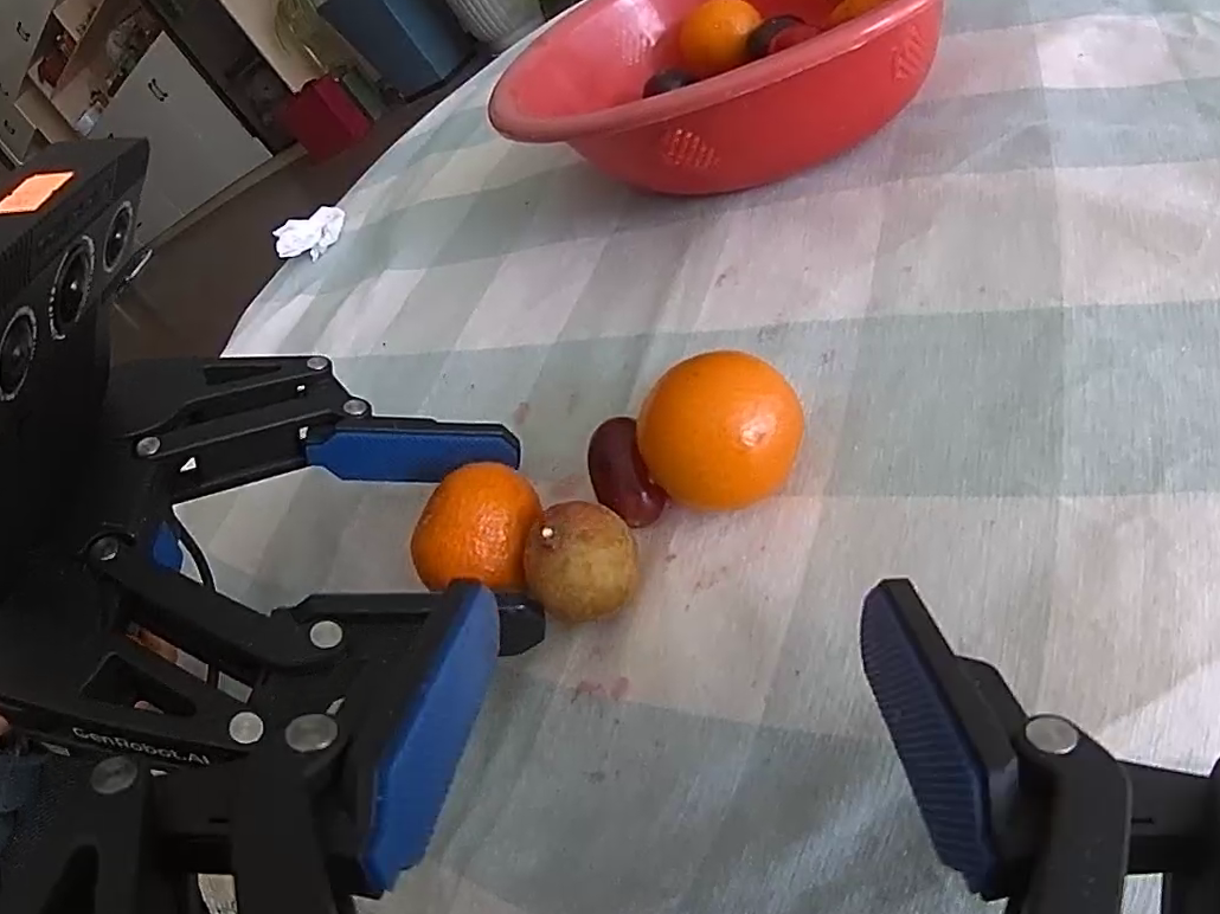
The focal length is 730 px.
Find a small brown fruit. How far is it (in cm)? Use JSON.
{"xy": [583, 559], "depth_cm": 15.3}
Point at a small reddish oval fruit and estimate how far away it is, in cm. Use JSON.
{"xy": [622, 484], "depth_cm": 17.3}
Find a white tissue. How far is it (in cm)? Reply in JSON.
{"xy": [313, 233], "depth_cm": 40.4}
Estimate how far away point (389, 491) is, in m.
0.235
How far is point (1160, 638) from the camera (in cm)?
10.6
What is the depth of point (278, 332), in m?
0.374
